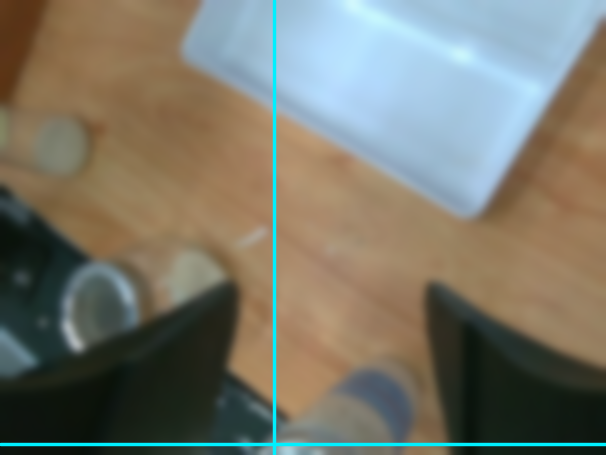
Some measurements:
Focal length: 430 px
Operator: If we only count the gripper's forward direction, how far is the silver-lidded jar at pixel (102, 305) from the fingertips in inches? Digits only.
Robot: 2.6
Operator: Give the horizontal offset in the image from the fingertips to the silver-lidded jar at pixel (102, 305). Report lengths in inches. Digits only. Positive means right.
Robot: -6.3
